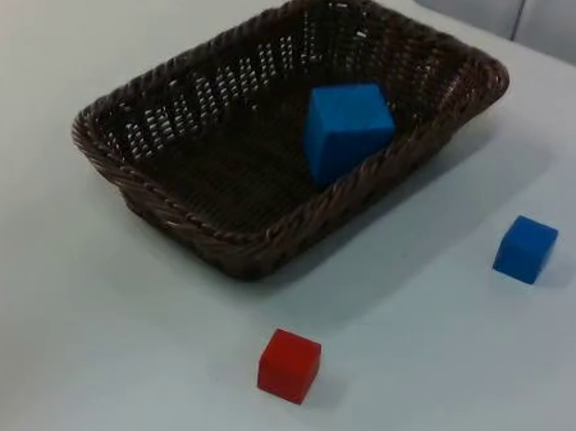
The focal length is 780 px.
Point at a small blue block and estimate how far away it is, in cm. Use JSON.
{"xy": [524, 248], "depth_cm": 52.0}
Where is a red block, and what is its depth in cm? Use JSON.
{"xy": [289, 366], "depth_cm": 45.6}
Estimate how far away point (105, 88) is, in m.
0.70
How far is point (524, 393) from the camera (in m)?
0.48
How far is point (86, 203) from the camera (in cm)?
60.1
